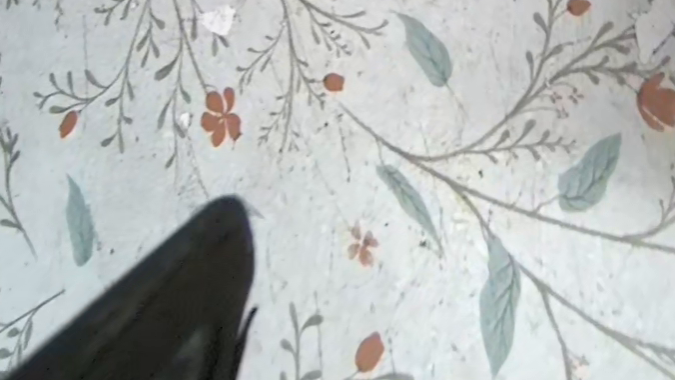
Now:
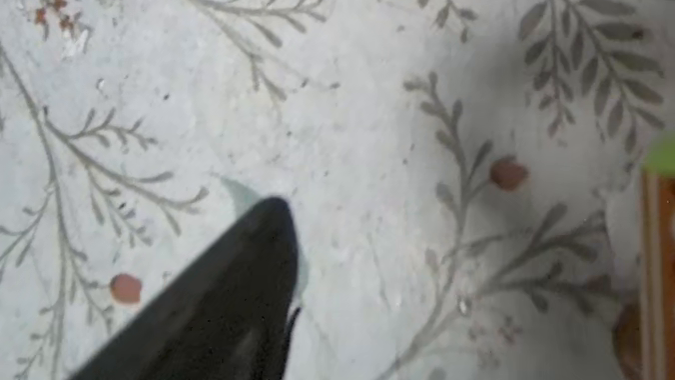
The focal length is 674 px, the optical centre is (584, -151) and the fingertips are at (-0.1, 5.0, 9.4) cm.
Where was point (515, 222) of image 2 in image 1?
[581, 34]
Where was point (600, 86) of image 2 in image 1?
out of view
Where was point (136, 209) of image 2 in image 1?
[341, 34]
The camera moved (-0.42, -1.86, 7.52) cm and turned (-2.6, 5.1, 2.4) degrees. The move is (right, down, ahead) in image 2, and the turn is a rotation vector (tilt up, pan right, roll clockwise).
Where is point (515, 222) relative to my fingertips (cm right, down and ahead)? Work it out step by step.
Match in image 1: (581, 34)
Lens distortion: small
Corrected for the turn = (581, 34) rotated by (2.6, -5.1, -2.4) degrees = (528, 3)
Shift in y = 3 - 222 = -219 px
Pixels from centre = 3 - (-151) = 154 px
Depth = (focal length * move down - pixels from centre * move ahead) / shift = (674 * (-1.86) - 154 * 7.52) / (-219) = (-1253.64 - 1158.08) / (-219) = -2411.72 / (-219) = 11.0 cm
Right of the camera: about -1.1 cm
Down from the camera: about 5.7 cm
Offset = (right, down, depth) - fingertips = (-1.1, 5.7, 11.0) - (-0.1, 5.0, 9.4) = (-1.0, 0.7, 1.6) cm
If I closed now, would that point be between the fingertips? maybe
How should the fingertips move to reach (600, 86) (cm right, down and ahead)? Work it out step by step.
Match in image 1: out of view, so can't triangulate
Estimated depth: about 11.2 cm
Right of the camera: about 0.3 cm
Down from the camera: about 3.7 cm
Offset = (right, down, depth) - fingertips = (0.3, 3.7, 11.2) - (-0.1, 5.0, 9.4) = (0.4, -1.3, 1.8) cm
If I closed now, would that point be between the fingertips? no
